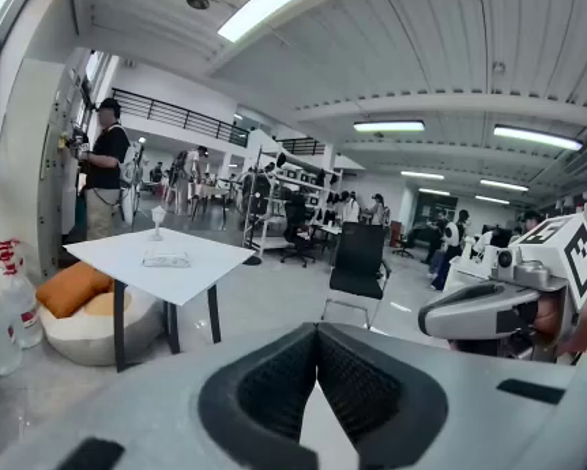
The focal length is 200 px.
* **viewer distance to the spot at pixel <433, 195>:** 4.7 m
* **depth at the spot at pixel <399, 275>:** 3.6 m
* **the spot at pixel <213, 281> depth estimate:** 0.8 m
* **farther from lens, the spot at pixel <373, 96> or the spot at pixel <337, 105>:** the spot at pixel <337, 105>
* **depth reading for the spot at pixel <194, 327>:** 1.5 m
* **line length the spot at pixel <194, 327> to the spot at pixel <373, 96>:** 3.6 m
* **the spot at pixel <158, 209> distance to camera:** 1.0 m
